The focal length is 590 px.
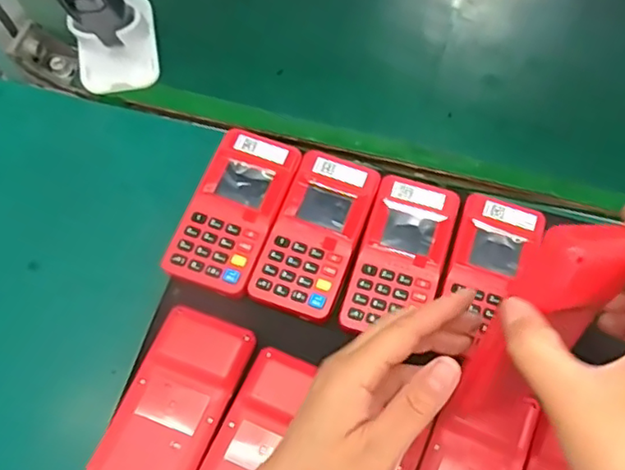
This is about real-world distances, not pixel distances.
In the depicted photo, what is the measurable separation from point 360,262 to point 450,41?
8.93 inches

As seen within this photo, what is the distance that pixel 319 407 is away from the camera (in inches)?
11.34

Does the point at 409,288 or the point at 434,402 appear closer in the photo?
the point at 434,402

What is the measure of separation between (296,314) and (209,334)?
58 millimetres

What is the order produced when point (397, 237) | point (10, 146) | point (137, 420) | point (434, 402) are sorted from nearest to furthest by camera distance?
point (434, 402) → point (137, 420) → point (397, 237) → point (10, 146)

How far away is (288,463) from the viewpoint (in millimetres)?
283

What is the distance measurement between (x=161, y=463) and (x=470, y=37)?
41.1cm

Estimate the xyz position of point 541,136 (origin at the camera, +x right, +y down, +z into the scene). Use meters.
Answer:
(0.189, -0.081, 0.466)

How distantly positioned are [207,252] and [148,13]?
0.236 m

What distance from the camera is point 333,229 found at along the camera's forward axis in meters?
0.431

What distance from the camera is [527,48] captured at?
0.497m

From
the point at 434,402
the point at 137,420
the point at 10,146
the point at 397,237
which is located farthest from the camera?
the point at 10,146

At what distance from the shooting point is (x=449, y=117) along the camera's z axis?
1.582ft

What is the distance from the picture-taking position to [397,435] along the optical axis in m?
0.275

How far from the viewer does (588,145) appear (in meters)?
0.458

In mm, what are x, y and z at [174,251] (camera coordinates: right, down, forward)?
(-93, 12, 433)

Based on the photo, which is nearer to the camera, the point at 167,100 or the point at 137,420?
the point at 137,420

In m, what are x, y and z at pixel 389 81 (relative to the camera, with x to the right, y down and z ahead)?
(0.067, -0.130, 0.500)

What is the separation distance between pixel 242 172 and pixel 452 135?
6.70 inches

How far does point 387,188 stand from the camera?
1.444 feet

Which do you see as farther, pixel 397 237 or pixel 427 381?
pixel 397 237

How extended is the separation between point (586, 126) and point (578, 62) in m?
0.065

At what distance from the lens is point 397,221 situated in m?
0.429
